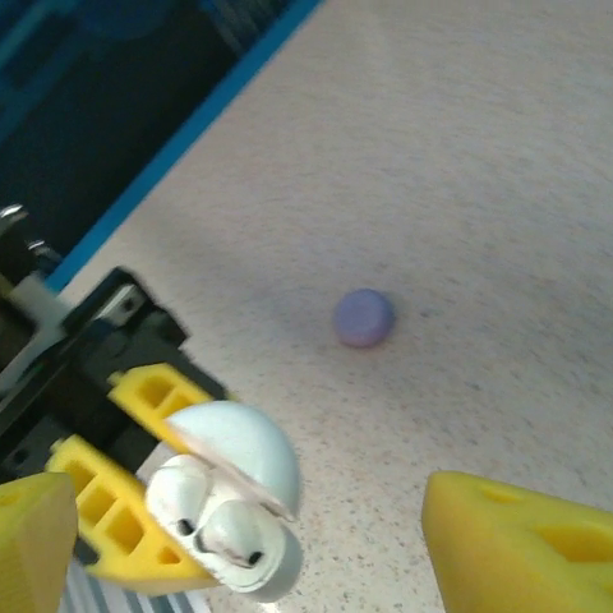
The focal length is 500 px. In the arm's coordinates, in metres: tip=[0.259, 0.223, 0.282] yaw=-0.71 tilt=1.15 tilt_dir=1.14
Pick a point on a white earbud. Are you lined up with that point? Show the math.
White earbud: pixel (229, 535)
Where the gripper would land if it went straight down: (494, 603)
Gap right in the picture ≈ -0.023 m
Gap up in the picture ≈ 0.000 m
Picture right, in the arm's axes = (cos(yaw), sin(yaw)) = (cos(-0.71), sin(-0.71)) = (0.758, -0.652)
Picture up, in the arm's axes = (-sin(yaw), cos(yaw)) = (0.652, 0.758)
Move = gap right × picture right + gap up × picture up = -0.023 × (0.758, -0.652) + 0.000 × (0.652, 0.758) = (-0.017, 0.015) m
Target = tip + move = (0.259, 0.223) + (-0.017, 0.015) = (0.242, 0.238) m
Distance to move = √((-0.017)² + 0.015²) = 0.023 m
Lined up (within 0.02 m)? 0.023 ≥ 0.02, so no
